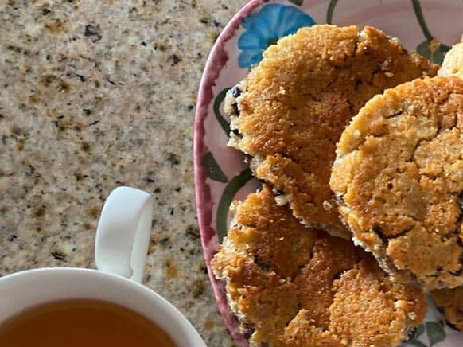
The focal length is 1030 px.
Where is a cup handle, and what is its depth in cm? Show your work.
Position in the image: (124, 233)
Edge pixels: (118, 274), (130, 187)
Apparent size = sqrt((130 - 118)^2 + (274 - 187)^2) = 88 px
Physical size: about 3.0 cm
Distance = focal length * physical size / apparent size = 1030 * 3.0 / 88 = 35.1 cm
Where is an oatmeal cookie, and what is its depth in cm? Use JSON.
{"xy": [439, 180], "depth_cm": 39.3}
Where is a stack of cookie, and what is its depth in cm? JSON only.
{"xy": [416, 192], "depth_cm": 39.3}
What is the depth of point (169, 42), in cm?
45.6
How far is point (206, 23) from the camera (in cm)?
45.7
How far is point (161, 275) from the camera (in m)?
0.45
